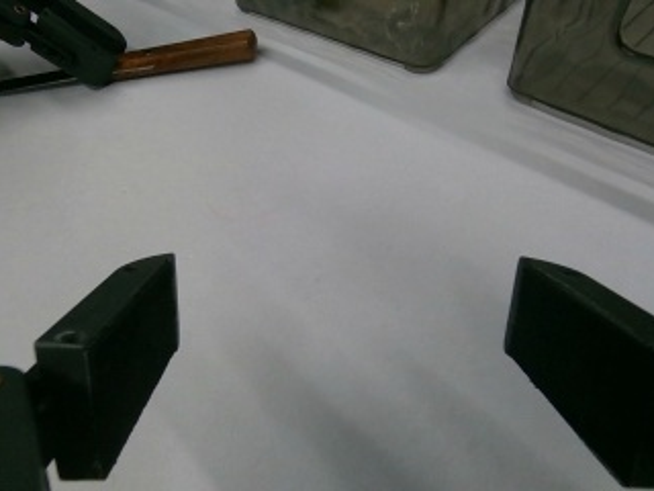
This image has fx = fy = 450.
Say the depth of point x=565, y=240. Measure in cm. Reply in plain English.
Roughly 15.0 cm from the viewpoint.

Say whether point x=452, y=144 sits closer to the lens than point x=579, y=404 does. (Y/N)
N

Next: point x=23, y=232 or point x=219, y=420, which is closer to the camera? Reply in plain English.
Point x=219, y=420, by the look of it.

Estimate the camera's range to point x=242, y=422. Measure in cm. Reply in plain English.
Somewhere near 12.8 cm.

